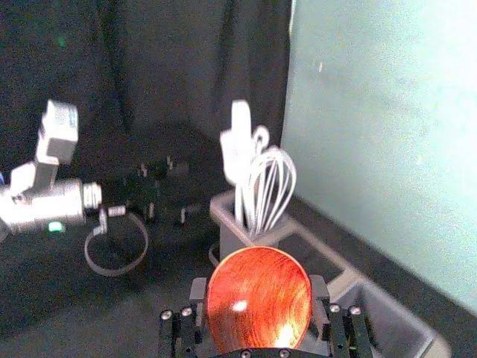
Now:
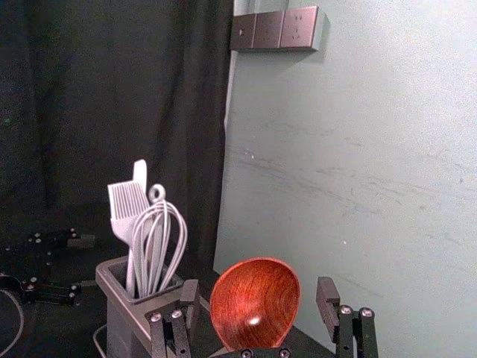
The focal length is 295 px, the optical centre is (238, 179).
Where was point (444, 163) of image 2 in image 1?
out of view
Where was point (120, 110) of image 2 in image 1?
[181, 19]
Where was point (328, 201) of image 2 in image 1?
[405, 118]
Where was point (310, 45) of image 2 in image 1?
out of view
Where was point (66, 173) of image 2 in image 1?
[137, 92]
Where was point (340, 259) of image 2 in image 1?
[409, 176]
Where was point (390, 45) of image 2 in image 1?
out of view
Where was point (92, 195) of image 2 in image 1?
[162, 112]
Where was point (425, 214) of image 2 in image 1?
out of view
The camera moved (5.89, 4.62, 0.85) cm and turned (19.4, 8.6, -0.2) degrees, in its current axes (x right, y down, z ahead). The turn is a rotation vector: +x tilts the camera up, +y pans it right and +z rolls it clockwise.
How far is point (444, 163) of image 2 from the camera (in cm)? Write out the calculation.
In image 1: out of view, so can't triangulate
Depth ≈ 55.8 cm
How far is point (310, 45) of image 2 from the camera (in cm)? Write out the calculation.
In image 1: out of view, so can't triangulate
Depth ≈ 67.4 cm
